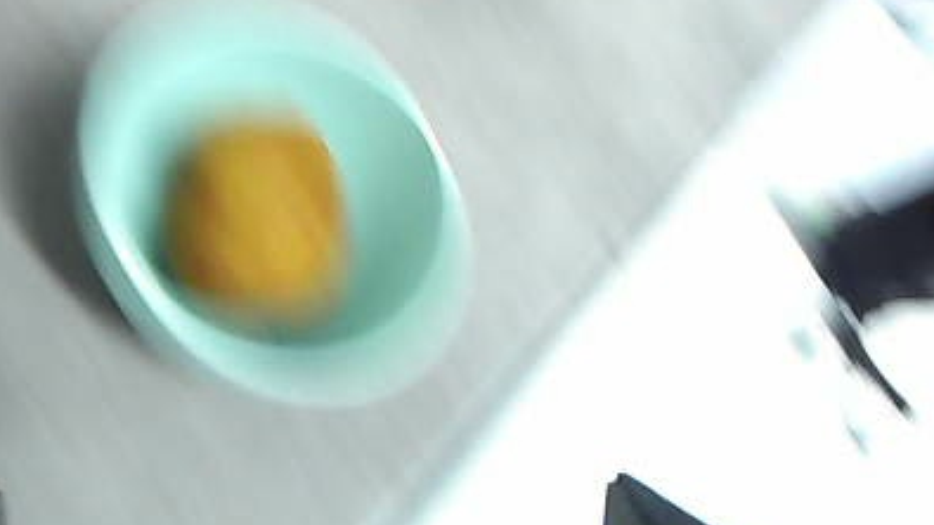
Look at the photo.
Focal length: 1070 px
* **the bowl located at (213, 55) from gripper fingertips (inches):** 9.9
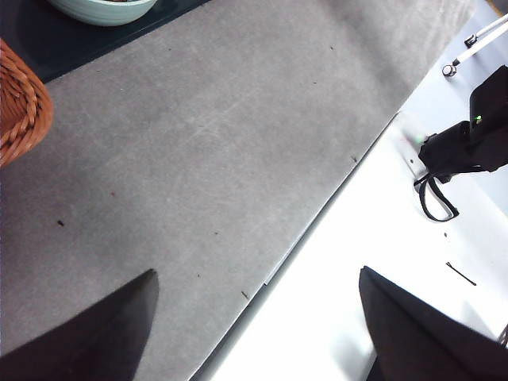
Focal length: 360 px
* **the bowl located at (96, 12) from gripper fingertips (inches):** 10.8
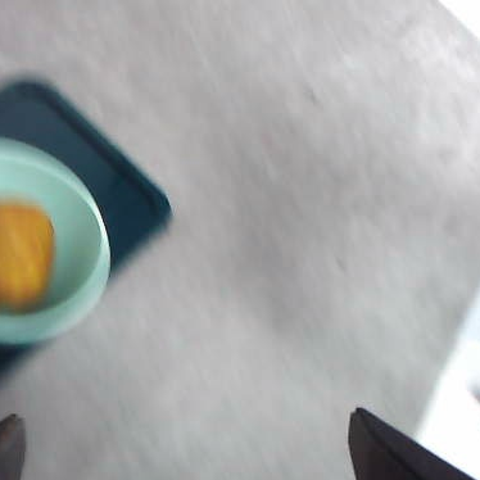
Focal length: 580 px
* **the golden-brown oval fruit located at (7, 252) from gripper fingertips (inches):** 10.1
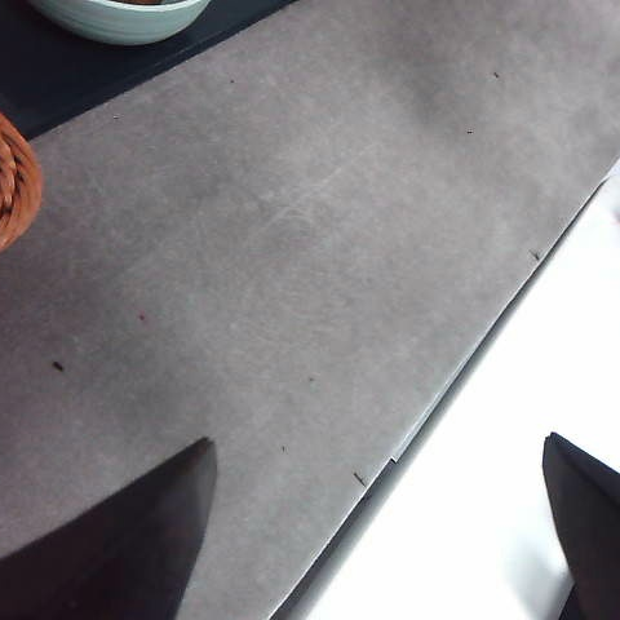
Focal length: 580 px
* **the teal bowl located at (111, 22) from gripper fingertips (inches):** 10.8
